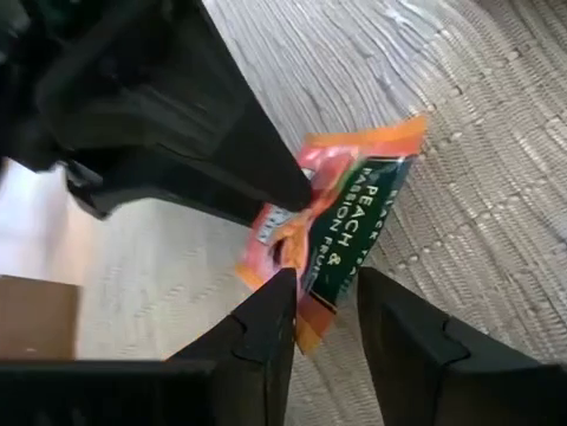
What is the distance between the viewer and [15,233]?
16.33 inches

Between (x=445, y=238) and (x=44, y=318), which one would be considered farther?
(x=44, y=318)

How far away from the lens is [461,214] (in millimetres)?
113

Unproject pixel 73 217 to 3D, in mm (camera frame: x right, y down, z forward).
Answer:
(-172, 3, 318)

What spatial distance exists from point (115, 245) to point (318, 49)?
7.00 inches

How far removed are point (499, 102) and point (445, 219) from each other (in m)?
0.040

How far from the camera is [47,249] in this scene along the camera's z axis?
335mm

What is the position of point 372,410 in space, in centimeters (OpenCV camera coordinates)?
(2.7, 5.9, 11.2)

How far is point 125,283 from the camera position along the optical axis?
0.231 m

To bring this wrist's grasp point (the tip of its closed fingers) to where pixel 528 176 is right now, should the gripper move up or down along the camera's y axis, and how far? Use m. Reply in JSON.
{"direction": "up", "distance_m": 0.030}

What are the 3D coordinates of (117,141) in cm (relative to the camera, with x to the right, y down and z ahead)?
(-5.0, -2.1, 11.6)

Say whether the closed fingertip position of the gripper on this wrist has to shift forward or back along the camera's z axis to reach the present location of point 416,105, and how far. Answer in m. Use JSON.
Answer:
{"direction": "forward", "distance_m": 0.025}

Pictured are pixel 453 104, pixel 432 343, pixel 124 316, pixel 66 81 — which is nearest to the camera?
pixel 432 343

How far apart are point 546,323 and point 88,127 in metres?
0.132

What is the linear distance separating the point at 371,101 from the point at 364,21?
1.64 inches

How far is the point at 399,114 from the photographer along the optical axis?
5.40 inches

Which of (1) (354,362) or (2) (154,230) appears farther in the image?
(2) (154,230)

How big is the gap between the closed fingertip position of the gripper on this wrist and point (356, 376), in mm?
33

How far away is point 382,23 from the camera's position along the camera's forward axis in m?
0.156

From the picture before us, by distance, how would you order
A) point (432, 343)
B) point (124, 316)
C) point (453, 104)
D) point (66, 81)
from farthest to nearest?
1. point (124, 316)
2. point (453, 104)
3. point (66, 81)
4. point (432, 343)

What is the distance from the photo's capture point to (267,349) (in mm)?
60

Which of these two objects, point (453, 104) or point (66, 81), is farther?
point (453, 104)

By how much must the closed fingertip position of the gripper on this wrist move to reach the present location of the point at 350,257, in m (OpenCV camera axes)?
(0.007, -0.006, 0.011)

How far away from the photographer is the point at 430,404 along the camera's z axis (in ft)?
0.207

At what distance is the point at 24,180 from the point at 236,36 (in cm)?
36.7

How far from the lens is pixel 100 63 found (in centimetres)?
10.1
